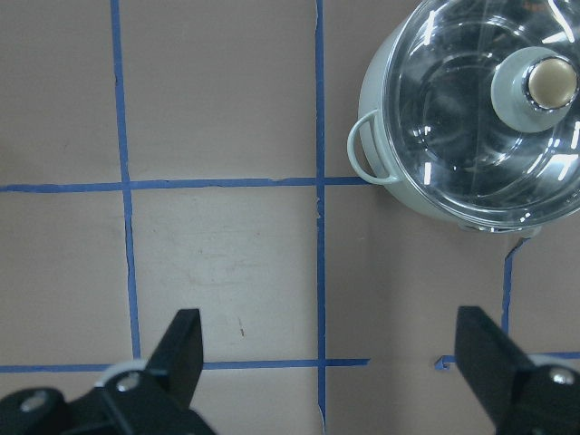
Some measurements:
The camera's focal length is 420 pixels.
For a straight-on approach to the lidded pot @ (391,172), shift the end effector 7.3cm to the right and 2.8cm up.
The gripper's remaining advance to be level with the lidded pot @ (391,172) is 26.2cm.
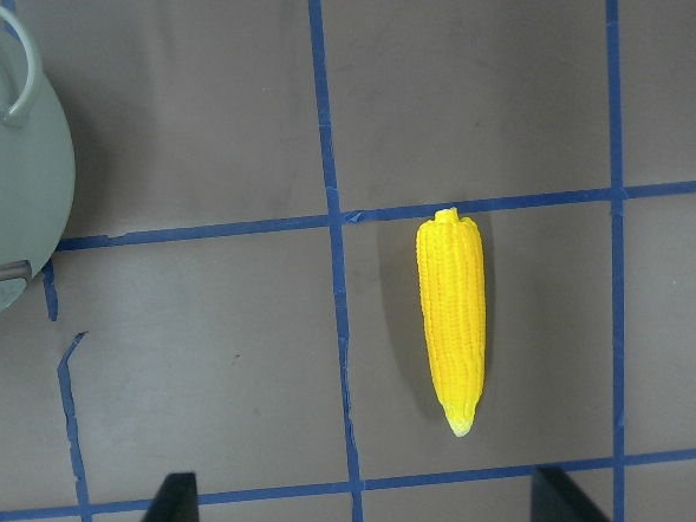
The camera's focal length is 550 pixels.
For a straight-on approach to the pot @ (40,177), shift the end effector 20.2cm to the left and 10.8cm up.
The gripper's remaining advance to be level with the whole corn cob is 26.8cm.
